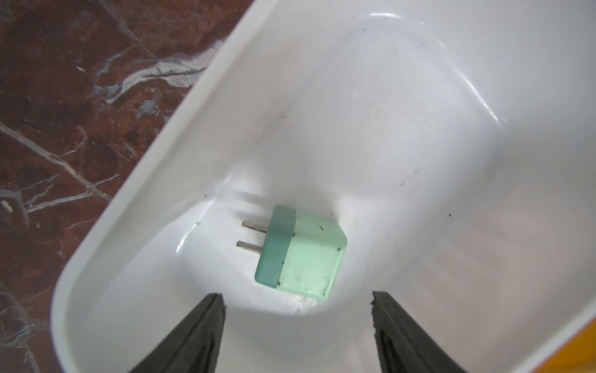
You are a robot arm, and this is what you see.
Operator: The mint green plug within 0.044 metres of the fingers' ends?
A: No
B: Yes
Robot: B
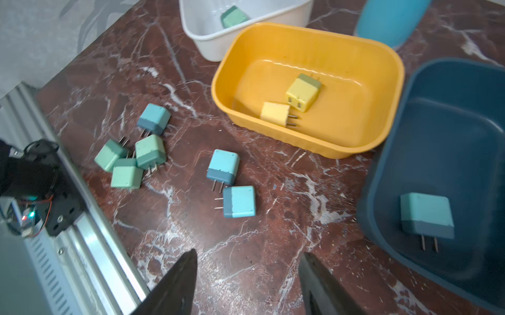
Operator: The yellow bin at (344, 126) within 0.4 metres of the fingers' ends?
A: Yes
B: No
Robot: A
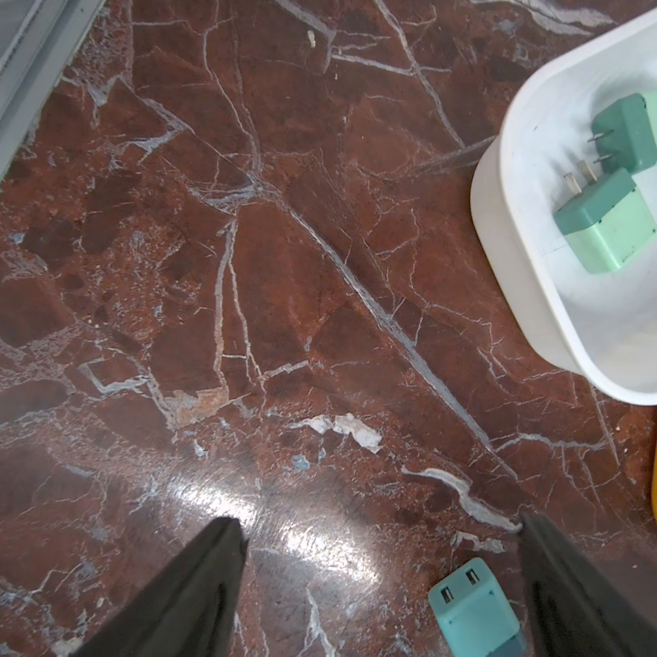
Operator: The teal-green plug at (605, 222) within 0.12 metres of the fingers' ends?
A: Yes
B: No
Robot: B
